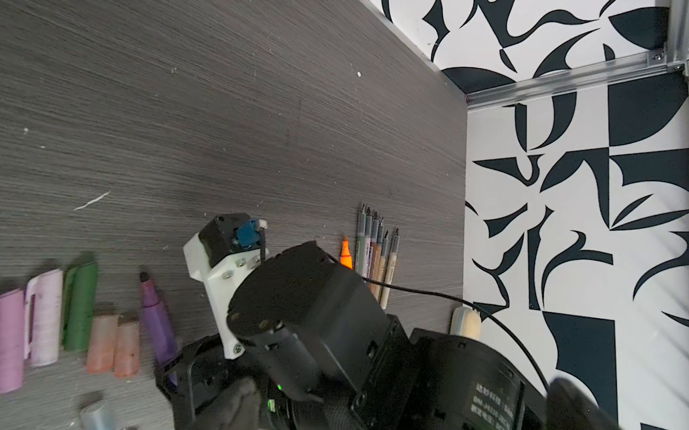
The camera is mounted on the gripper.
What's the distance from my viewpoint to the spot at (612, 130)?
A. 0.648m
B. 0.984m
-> A
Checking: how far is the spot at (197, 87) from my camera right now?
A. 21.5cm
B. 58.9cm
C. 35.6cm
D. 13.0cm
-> C
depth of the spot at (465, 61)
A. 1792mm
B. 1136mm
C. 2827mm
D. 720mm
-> D
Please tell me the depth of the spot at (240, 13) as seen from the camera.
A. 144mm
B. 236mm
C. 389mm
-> C
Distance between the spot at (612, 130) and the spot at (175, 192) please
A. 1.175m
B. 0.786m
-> B
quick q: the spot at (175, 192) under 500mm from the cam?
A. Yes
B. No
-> A
